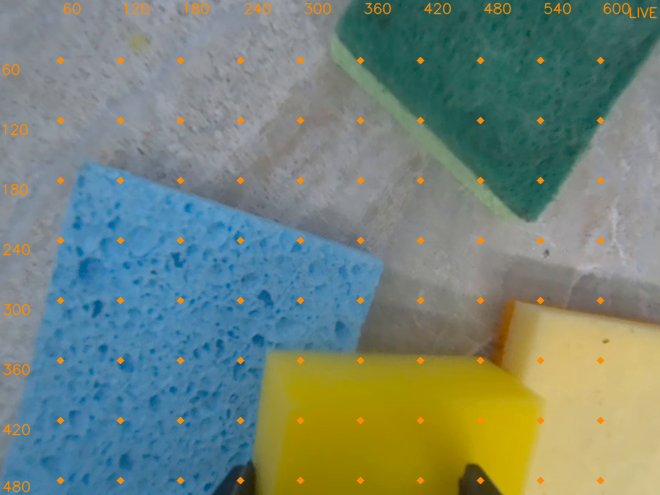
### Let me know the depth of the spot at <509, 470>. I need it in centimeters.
approx. 9.1 centimetres

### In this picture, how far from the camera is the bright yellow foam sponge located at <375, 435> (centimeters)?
approx. 8.1 centimetres

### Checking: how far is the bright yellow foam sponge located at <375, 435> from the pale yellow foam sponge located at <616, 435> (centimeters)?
approx. 8.8 centimetres

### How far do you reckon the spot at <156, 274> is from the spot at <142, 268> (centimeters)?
approx. 0.3 centimetres

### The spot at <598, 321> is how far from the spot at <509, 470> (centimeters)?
approx. 5.0 centimetres

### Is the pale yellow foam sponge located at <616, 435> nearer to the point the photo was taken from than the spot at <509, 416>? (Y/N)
N

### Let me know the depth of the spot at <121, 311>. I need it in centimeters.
approx. 9.7 centimetres

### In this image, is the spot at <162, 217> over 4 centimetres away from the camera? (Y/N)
Y

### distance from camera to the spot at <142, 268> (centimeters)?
approx. 9.7 centimetres

